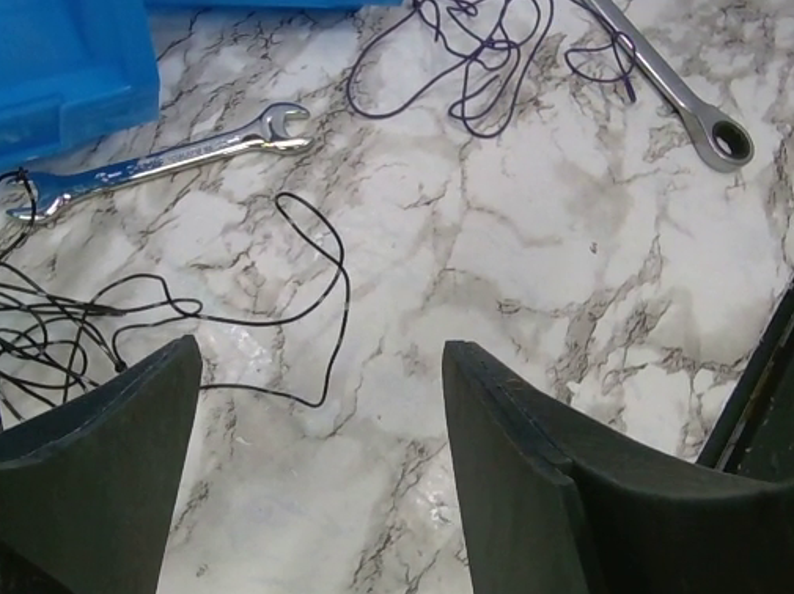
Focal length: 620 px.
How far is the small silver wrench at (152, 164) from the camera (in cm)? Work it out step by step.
True size ≈ 12.1 cm
Edges: (36, 196), (285, 129)
Size in the image = √((285 − 36)² + (196 − 129)²) = 258 px
Depth = focal length × true size ÷ size in the image = 620 × 12.1 ÷ 258 = 29.1 cm
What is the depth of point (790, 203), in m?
0.396
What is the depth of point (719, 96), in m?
0.418
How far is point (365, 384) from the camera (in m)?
0.282
